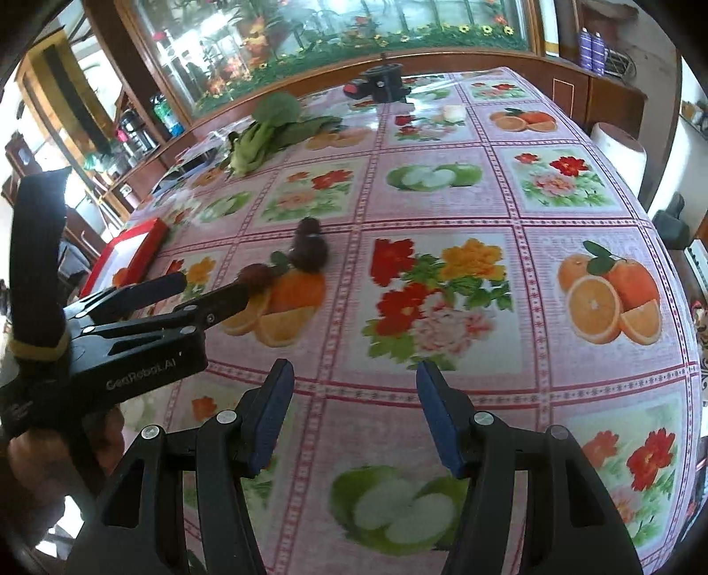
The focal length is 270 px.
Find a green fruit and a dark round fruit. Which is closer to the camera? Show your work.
Green fruit: pixel (468, 174), depth ≈ 20.7 cm
Dark round fruit: pixel (308, 254), depth ≈ 18.2 cm
Comparison: 18.2 < 20.7
Closer to the camera: dark round fruit
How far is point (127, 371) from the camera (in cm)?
7.8
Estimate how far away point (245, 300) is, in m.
0.164
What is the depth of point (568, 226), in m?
0.147
